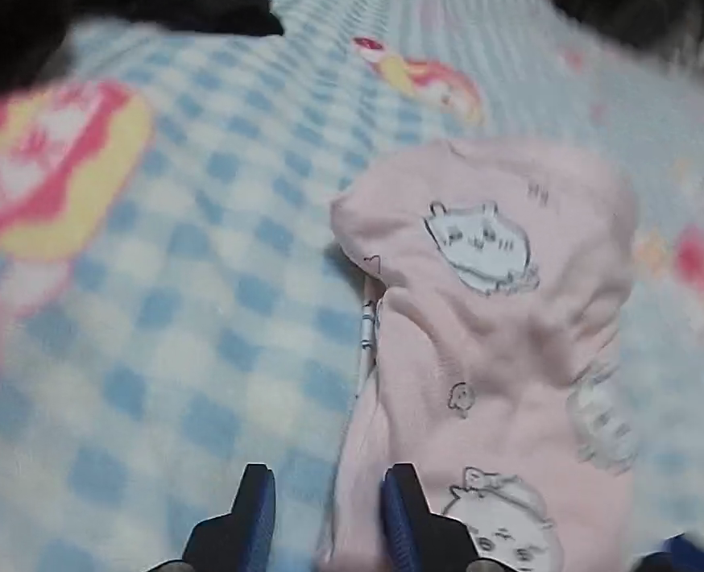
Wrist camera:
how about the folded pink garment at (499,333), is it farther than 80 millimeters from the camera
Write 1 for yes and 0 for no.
1
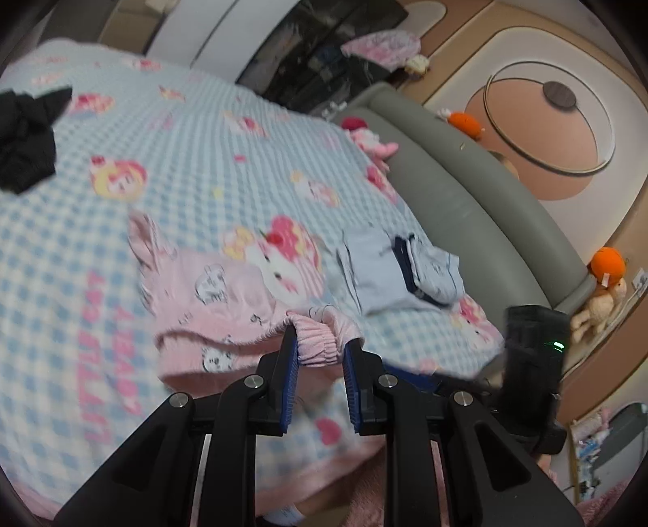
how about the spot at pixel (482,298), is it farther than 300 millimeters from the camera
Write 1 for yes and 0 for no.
1
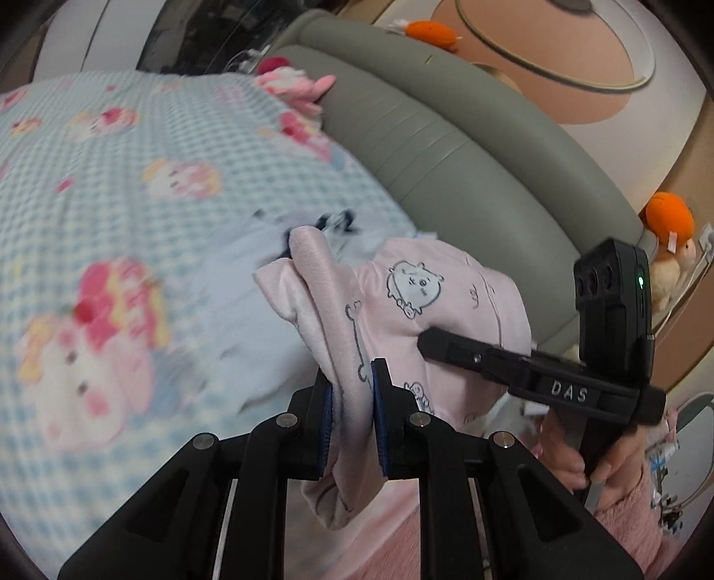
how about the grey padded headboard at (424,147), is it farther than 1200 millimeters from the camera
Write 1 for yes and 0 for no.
0
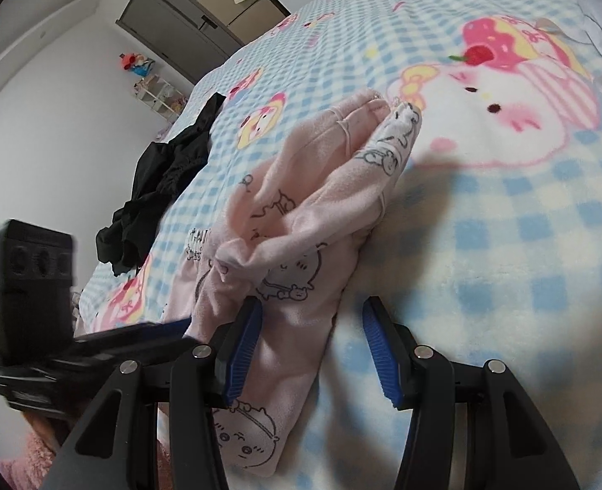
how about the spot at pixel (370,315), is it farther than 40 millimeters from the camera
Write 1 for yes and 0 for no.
1
